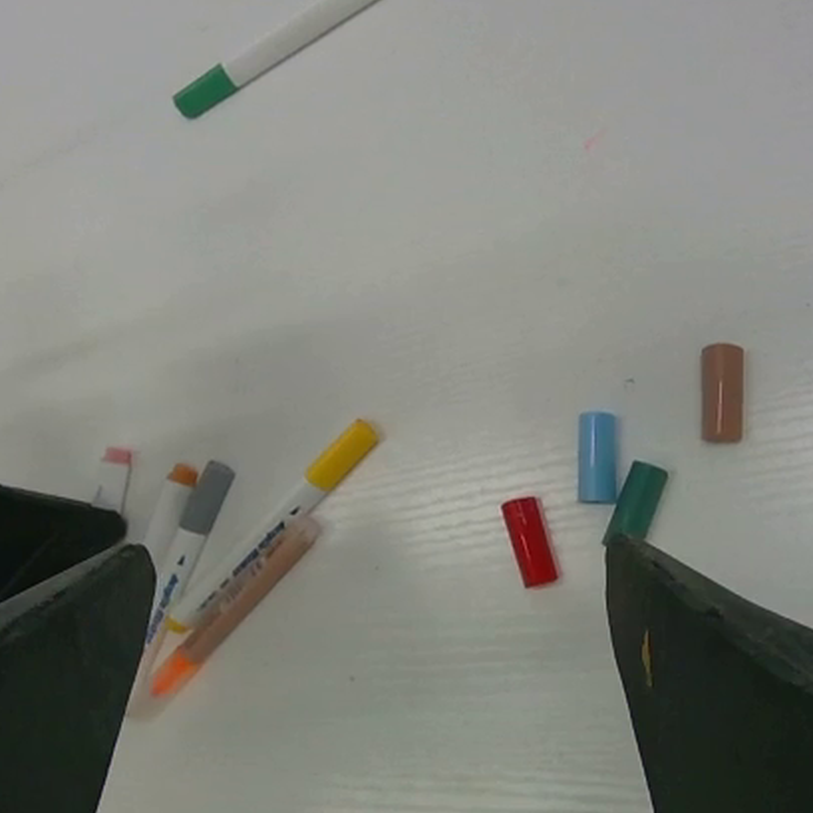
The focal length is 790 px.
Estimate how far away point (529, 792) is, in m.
0.266
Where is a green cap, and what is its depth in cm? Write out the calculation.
Location: (211, 88)
Opposite edges: (181, 110), (228, 77)
Span in pixels = √((228 − 181)² + (110 − 77)²) = 57 px
Physical span ≈ 2.7 cm
Distance = focal length × physical span ÷ span in pixels = 790 × 2.7 ÷ 57 = 37.4 cm
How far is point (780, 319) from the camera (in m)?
0.250
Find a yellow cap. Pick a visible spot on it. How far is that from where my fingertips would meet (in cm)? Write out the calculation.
Where the fingertips would meet: at (375, 558), depth ≈ 14.9 cm
Yellow cap: at (326, 472), depth ≈ 30.5 cm
Forward = object depth − fingertip depth = 30.5 − 14.9 = 15.6 cm
Right of the fingertips ≈ -2.4 cm
Down from the fingertips ≈ -1.3 cm
Total distance = √(forward² + right² + down²) = √(15.6² + (-2.4)² + (-1.3)²) = 15.8 cm
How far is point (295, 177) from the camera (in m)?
0.337
